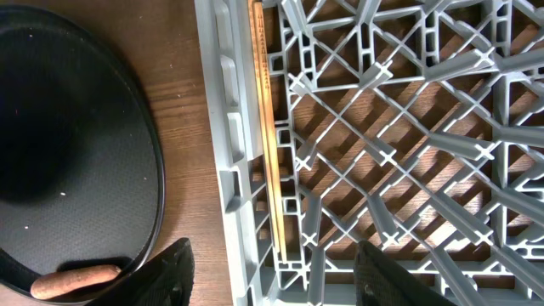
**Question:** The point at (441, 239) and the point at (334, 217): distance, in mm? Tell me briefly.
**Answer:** From the point at (441, 239) to the point at (334, 217) it is 103 mm.

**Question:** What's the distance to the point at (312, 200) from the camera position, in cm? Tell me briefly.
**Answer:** In this image, the depth of the point at (312, 200) is roughly 25.9 cm.

